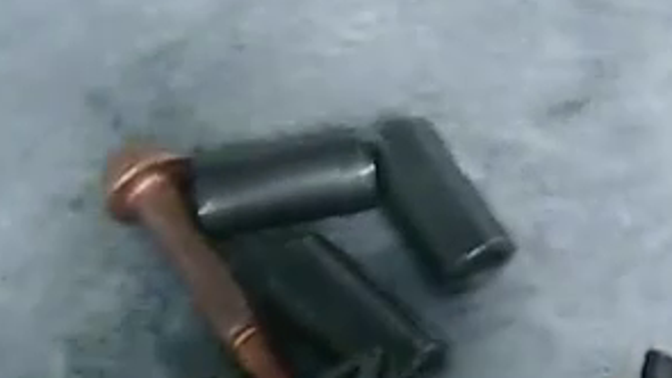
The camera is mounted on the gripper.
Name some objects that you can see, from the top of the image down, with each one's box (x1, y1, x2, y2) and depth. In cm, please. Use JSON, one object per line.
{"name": "black cylinder", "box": [376, 118, 515, 291], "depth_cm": 19.3}
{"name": "black cylinder", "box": [194, 128, 378, 237], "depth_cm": 19.8}

